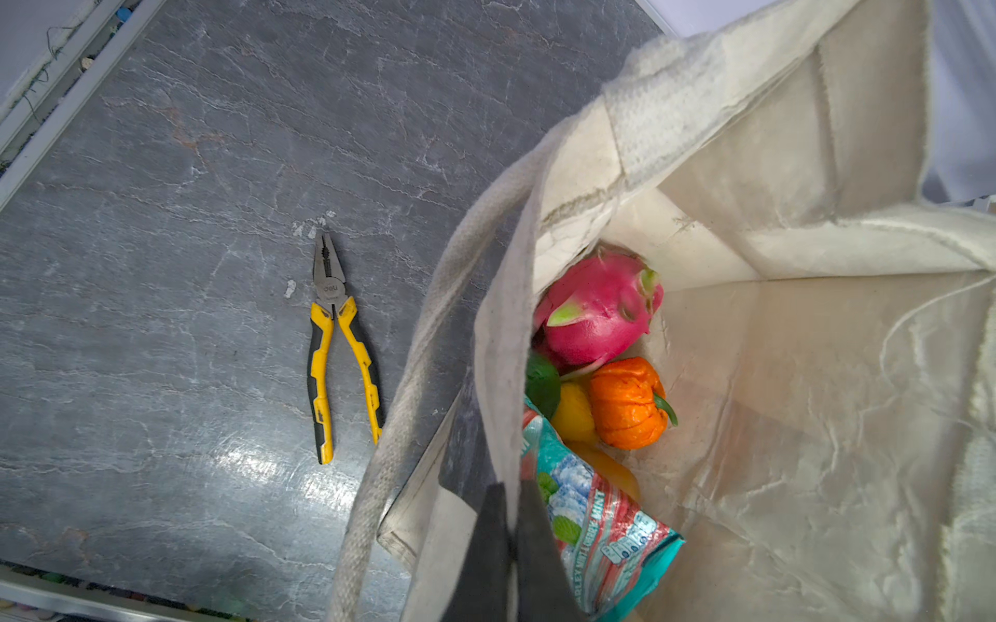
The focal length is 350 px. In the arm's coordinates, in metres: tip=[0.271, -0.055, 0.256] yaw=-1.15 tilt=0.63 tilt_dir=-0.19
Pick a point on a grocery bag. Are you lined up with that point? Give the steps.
Grocery bag: at (738, 163)
Going straight down, the gripper lands at: (395, 377)
Error right in the image ≈ 0.110 m
Error up in the image ≈ 0.109 m
Image right, in the arm's axes = (cos(yaw), sin(yaw)) = (cos(-1.15), sin(-1.15)) = (0.408, -0.913)
Image up, in the arm's axes = (-sin(yaw), cos(yaw)) = (0.913, 0.408)
Move = error right * image right + error up * image up = 0.110 * (0.408, -0.913) + 0.109 * (0.913, 0.408) = (0.144, -0.056) m
New position = tip + move = (0.271, -0.055) + (0.144, -0.056) = (0.415, -0.111) m
Distance to move = sqrt(0.144^2 + (-0.056)^2) = 0.155 m
Lined up (within 0.02 m)? 0.155 >= 0.02, so no
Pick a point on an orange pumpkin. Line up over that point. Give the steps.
Orange pumpkin: at (631, 411)
Going straight down, the gripper lands at: (395, 377)
Error right in the image ≈ 0.158 m
Error up in the image ≈ -0.017 m
Image right, in the arm's axes = (cos(yaw), sin(yaw)) = (cos(-1.15), sin(-1.15)) = (0.408, -0.913)
Image up, in the arm's axes = (-sin(yaw), cos(yaw)) = (0.913, 0.408)
Move = error right * image right + error up * image up = 0.158 * (0.408, -0.913) + (-0.017) * (0.913, 0.408) = (0.049, -0.151) m
New position = tip + move = (0.271, -0.055) + (0.049, -0.151) = (0.320, -0.206) m
Distance to move = sqrt(0.049^2 + (-0.151)^2) = 0.159 m
Already lined up (within 0.02 m)? 0.159 >= 0.02, so no
